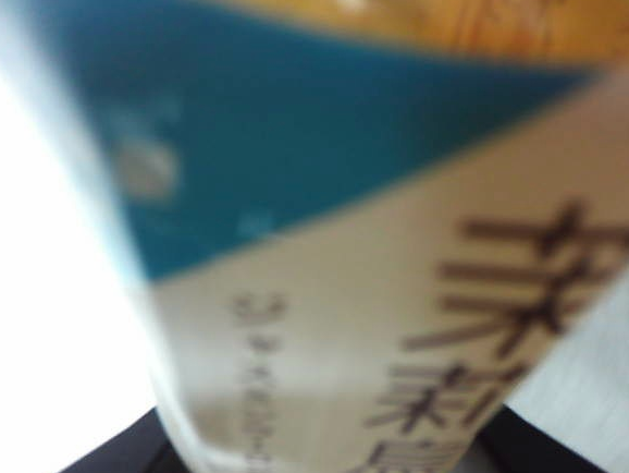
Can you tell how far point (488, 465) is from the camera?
77 millimetres
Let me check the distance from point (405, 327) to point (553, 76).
48 millimetres
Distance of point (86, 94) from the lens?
91 millimetres
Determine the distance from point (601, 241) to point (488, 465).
48 millimetres
